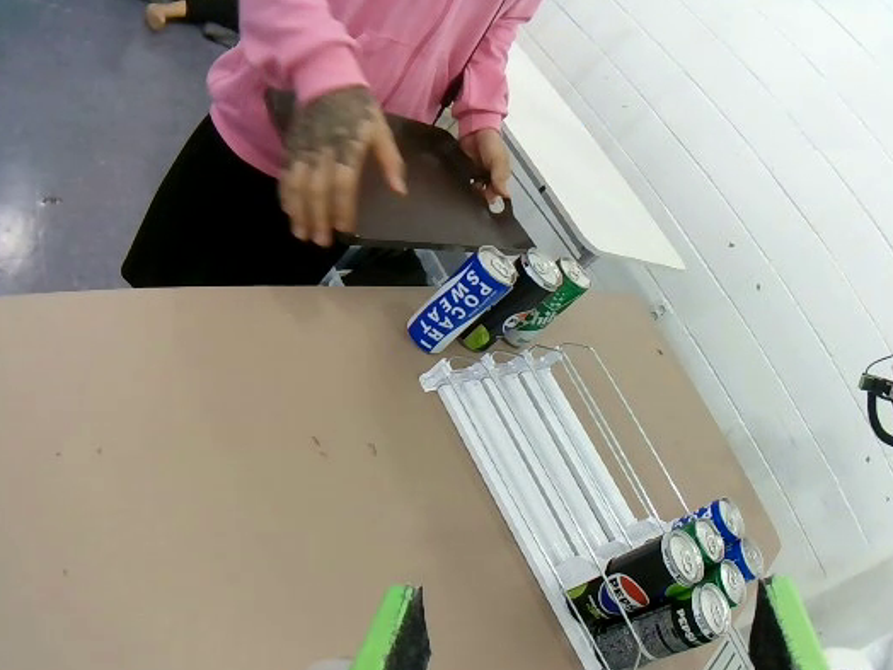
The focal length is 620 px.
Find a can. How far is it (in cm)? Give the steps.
Pixel: (486, 277)
Edges: (418, 345), (507, 256)
Size in pixels = sqrt((507 - 418)^2 + (345 - 256)^2) = 126 px
Actual size: about 13.7 cm
Depth = focal length * actual size / size in pixels = 620 * 13.7 / 126 = 67.4 cm
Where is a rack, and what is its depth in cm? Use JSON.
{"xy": [554, 462], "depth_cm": 72.0}
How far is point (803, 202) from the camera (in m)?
1.75
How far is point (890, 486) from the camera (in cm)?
170.5
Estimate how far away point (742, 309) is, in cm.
195.4
